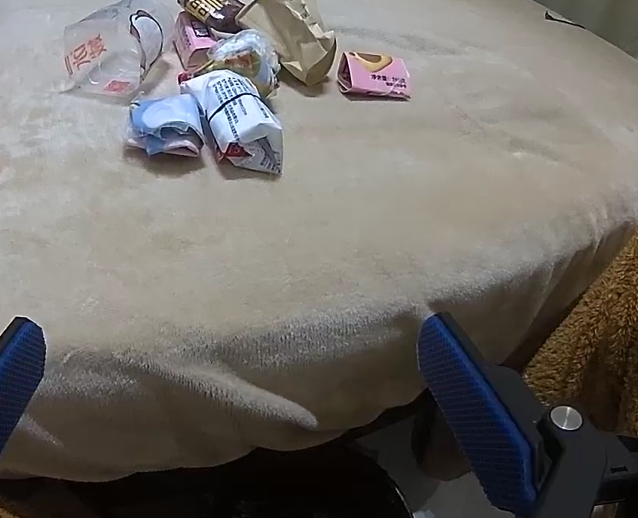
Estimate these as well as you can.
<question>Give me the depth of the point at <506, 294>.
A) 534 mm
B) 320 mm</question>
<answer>B) 320 mm</answer>
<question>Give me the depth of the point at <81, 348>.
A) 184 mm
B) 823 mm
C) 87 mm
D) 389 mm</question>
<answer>A) 184 mm</answer>
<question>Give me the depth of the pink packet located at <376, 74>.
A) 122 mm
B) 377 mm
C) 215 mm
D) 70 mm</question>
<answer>B) 377 mm</answer>
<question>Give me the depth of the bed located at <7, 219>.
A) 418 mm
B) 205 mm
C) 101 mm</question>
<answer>B) 205 mm</answer>
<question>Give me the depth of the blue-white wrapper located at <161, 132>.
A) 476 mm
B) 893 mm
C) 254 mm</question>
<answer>C) 254 mm</answer>
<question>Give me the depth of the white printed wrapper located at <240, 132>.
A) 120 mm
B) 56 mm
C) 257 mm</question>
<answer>C) 257 mm</answer>
